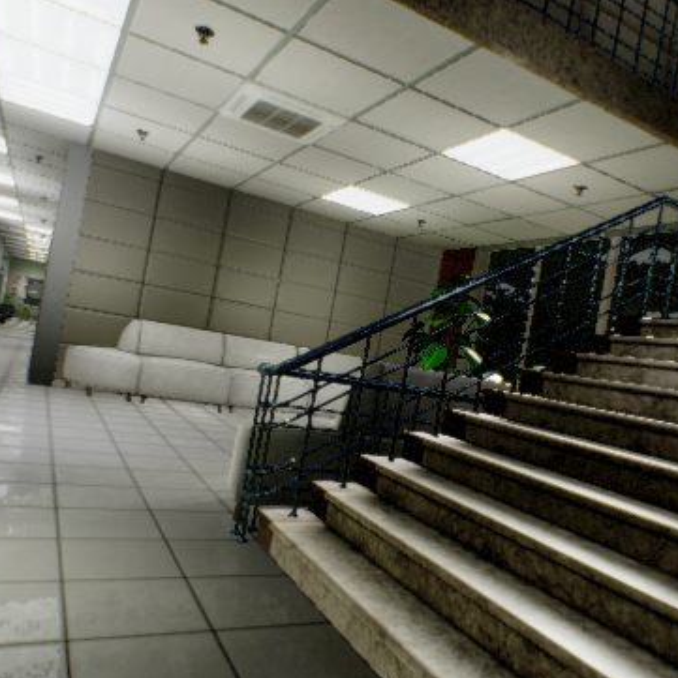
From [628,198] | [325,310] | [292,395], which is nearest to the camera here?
[628,198]

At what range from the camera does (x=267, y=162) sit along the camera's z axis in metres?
7.57

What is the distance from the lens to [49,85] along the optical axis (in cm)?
635

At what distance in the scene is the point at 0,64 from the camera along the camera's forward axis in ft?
19.8

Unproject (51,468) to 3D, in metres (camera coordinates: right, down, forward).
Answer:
(-1.96, 0.89, 4.20)

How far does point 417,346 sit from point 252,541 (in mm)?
6034

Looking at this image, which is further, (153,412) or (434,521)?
(153,412)

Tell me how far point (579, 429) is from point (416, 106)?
10.4ft

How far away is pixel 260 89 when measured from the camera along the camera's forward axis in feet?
17.5

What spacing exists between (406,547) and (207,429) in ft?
15.6

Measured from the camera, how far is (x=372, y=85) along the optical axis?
491 cm

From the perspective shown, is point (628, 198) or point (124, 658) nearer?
point (124, 658)

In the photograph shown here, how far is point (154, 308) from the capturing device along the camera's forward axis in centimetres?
891

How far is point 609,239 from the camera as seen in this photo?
791cm

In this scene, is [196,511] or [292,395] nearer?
[196,511]

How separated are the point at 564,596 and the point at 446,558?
487 millimetres

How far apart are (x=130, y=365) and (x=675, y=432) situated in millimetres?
6771

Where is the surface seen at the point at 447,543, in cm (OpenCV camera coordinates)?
(50, 93, 266)

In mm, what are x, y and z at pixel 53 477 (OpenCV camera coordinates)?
(-1843, 909, 3978)

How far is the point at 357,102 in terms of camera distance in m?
5.29

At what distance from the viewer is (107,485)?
13.1ft

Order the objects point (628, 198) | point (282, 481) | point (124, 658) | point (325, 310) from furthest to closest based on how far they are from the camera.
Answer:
point (325, 310) → point (628, 198) → point (282, 481) → point (124, 658)

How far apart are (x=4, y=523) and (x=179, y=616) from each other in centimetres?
127
